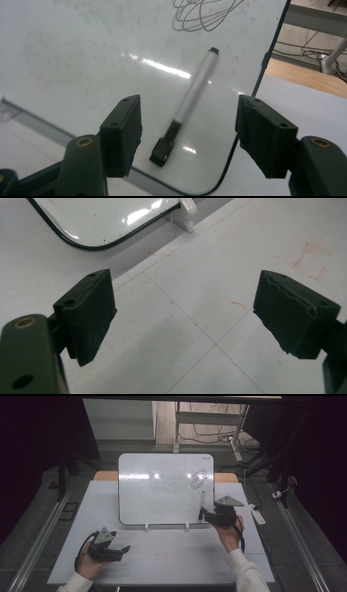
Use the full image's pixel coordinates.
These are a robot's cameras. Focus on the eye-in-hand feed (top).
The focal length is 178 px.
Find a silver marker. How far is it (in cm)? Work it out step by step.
Location: (195, 91)
Edge pixels: (154, 164), (218, 50)
Size in pixels = sqrt((218 - 154)^2 + (164 - 50)^2) = 131 px
Physical size ≈ 12.5 cm
Distance from the camera = focal length * physical size / size in pixels = 178 * 12.5 / 131 = 17.0 cm
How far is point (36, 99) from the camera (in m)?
0.216
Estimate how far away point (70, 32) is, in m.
0.211
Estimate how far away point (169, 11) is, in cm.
18.3
